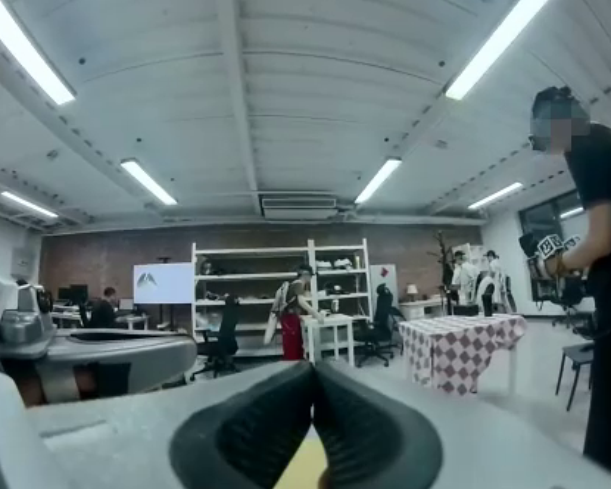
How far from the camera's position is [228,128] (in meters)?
2.177

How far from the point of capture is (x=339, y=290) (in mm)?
3609

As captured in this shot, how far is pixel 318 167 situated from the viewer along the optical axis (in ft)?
10.037

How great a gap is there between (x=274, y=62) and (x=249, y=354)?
3.606m

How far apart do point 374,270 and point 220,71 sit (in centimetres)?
351.3

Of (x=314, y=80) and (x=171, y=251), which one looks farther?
(x=171, y=251)

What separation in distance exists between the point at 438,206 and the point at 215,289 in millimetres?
4759

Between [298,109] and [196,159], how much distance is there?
1.487 m

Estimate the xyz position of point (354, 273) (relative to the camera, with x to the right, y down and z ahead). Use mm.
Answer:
(845, 498, 3751)

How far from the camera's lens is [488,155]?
262.3cm

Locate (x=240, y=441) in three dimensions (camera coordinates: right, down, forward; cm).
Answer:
(-2.6, 7.6, 6.7)

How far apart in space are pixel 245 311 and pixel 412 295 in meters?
3.358

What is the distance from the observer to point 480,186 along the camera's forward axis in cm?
324.4

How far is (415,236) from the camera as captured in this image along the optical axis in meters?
4.640

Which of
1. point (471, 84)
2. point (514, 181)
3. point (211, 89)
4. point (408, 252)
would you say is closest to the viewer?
point (471, 84)

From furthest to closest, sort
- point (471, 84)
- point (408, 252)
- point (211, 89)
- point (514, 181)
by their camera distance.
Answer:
point (408, 252) → point (514, 181) → point (211, 89) → point (471, 84)

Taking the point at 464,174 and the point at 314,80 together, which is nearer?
the point at 314,80

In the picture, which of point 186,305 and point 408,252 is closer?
point 186,305

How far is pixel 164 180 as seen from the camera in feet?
9.786

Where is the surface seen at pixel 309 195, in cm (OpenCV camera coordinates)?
(7.2, -83.3, 367.0)

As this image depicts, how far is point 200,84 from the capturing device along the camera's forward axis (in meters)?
1.585

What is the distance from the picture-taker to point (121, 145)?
2.081 metres

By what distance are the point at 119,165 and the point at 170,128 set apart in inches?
44.13
